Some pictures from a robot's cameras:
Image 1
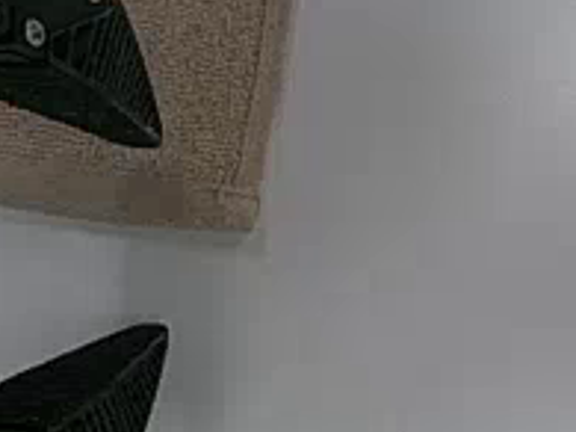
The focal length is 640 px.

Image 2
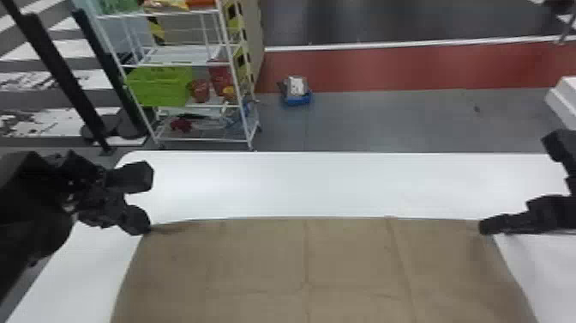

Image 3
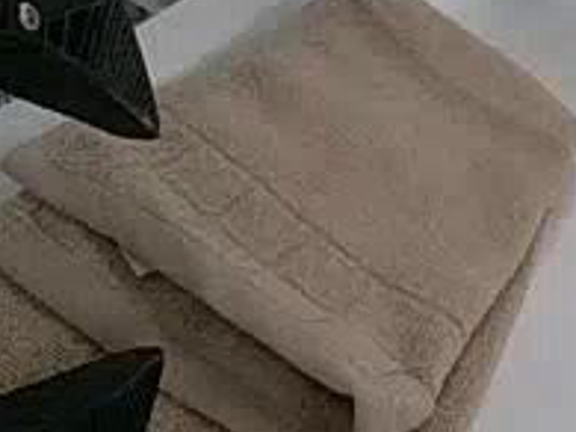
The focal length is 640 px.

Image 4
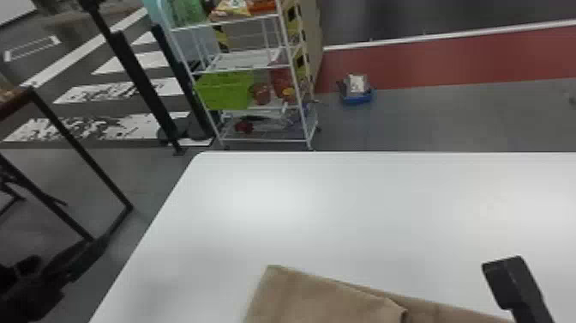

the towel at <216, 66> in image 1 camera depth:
22.8 centimeters
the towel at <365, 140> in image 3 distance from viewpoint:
30.9 centimeters
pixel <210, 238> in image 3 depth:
23.7 centimeters
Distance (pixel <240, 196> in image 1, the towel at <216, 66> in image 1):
4.8 centimeters
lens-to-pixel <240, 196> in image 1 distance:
21.3 centimeters
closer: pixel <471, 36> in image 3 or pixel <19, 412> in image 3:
pixel <19, 412> in image 3
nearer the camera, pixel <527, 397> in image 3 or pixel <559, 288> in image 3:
pixel <527, 397> in image 3
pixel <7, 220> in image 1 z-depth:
20.7 centimeters
